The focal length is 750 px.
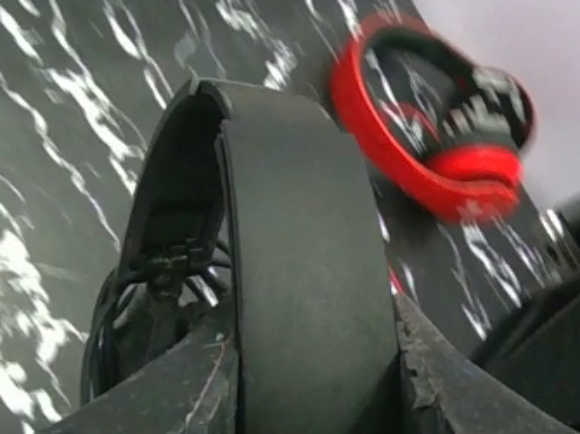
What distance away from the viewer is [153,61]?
1.683ft

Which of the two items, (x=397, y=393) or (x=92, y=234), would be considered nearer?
(x=397, y=393)

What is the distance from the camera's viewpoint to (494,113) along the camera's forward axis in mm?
653

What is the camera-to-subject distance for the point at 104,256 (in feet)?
1.441

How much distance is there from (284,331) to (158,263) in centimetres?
11.0

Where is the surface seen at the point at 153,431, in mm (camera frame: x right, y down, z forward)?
(-14, 23, 80)

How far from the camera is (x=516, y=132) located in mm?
645

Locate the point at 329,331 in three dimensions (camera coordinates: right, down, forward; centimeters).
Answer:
(0.6, 1.7, 11.0)

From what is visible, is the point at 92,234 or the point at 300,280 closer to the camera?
the point at 300,280

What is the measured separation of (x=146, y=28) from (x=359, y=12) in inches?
9.28

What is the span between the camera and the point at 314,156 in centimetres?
12.6

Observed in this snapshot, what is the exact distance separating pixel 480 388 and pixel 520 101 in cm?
58.8

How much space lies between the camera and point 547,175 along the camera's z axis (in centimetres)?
75.6

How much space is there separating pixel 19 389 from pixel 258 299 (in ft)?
1.028

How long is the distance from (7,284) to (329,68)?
331 millimetres

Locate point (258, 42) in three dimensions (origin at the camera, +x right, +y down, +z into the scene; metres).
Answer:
(-0.023, -0.136, 0.584)

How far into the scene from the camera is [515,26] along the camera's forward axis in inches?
28.29

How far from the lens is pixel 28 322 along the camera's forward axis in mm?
398

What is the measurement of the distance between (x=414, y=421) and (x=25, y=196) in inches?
14.36

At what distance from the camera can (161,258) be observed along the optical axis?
0.214m
